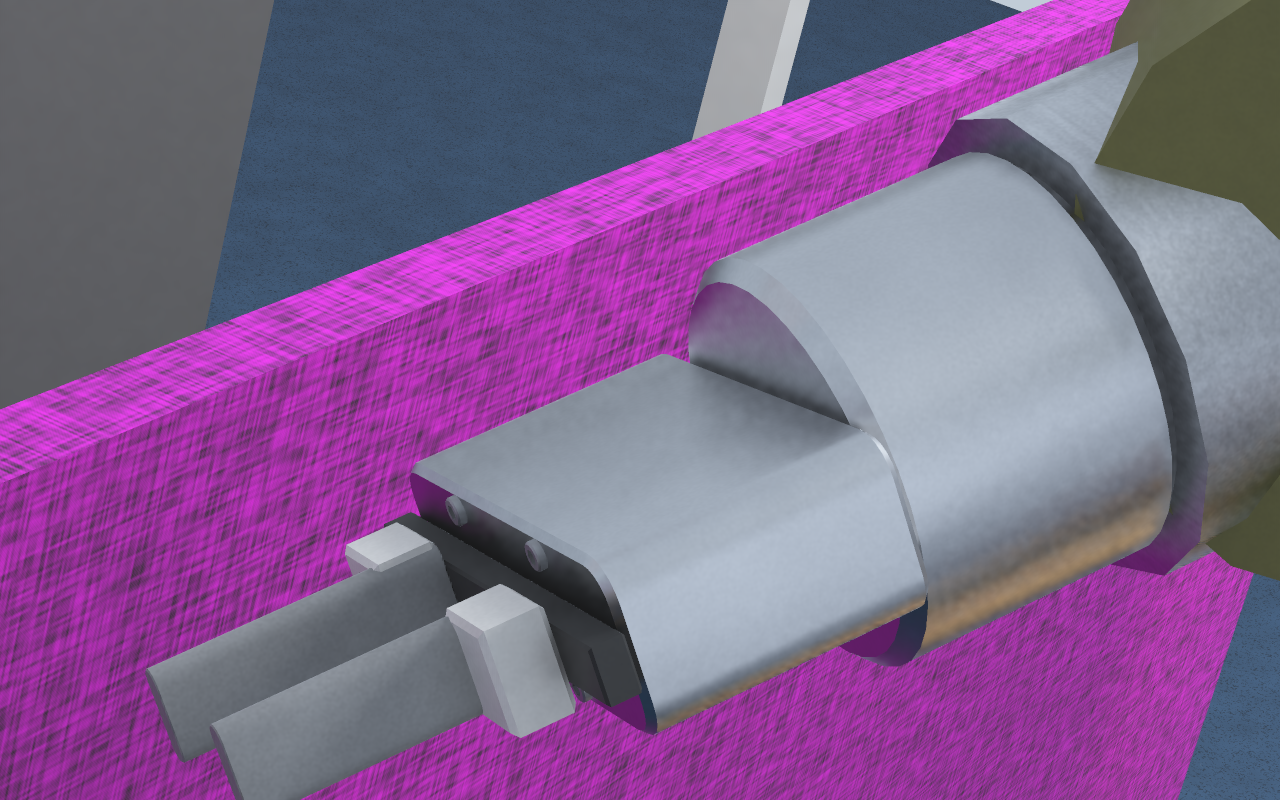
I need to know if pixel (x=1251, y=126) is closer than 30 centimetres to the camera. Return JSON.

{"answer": false}

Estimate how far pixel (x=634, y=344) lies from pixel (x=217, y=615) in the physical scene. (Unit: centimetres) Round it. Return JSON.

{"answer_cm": 19}

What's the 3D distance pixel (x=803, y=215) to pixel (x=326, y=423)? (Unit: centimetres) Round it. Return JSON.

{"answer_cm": 25}

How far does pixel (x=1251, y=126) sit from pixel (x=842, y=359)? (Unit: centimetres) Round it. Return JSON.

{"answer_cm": 7}

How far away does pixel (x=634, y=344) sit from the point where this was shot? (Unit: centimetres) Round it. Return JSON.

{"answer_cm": 91}

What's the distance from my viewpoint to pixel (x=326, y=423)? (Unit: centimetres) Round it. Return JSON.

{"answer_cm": 77}

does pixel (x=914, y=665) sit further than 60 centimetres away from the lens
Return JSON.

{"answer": true}

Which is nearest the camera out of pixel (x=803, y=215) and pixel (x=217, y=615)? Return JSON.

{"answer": "pixel (x=217, y=615)"}

